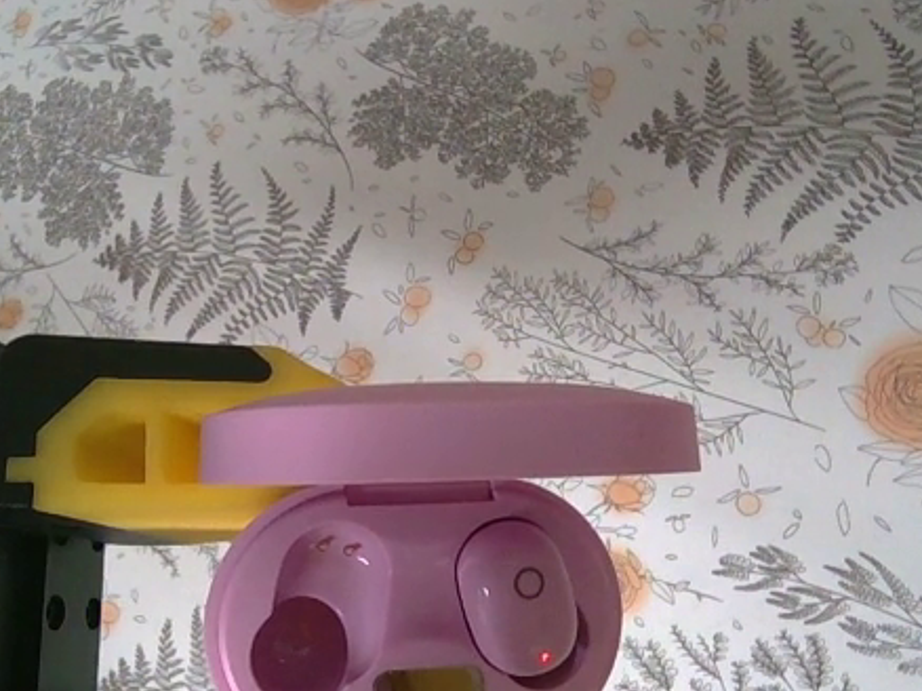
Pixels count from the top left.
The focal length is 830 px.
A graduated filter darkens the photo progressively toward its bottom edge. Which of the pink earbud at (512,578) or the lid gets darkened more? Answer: the pink earbud
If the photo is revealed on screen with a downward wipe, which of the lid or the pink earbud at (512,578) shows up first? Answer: the lid
